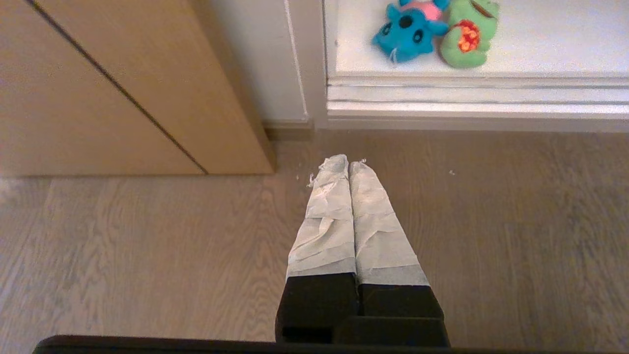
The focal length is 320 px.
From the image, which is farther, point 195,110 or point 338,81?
point 338,81

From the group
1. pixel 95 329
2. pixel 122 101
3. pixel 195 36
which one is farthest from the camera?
pixel 95 329

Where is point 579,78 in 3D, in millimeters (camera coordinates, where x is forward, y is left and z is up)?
(759, -639, 247)

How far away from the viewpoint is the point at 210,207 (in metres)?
0.77

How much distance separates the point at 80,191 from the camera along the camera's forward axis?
2.639ft

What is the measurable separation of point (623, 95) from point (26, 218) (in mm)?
1472

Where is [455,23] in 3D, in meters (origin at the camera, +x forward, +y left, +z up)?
(0.734, -0.328, 0.367)

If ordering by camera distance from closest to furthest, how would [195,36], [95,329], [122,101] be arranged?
1. [195,36]
2. [122,101]
3. [95,329]

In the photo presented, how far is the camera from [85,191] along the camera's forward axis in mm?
805

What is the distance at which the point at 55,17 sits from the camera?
1.127 feet

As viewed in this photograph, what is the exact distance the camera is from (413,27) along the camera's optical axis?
717 millimetres

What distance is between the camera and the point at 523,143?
0.79m

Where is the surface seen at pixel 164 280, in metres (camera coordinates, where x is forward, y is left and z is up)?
(0.716, 0.337, -0.224)

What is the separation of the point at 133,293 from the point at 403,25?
2.826ft

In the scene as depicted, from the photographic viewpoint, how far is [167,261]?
0.73 metres

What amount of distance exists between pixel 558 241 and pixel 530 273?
102 mm

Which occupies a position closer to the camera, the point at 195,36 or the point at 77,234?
the point at 195,36

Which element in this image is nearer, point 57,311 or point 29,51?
point 29,51

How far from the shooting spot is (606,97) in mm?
740

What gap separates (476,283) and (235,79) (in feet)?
2.07

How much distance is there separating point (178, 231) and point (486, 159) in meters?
0.77

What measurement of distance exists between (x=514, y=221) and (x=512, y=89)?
0.32 metres

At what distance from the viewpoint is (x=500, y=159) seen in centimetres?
78.1
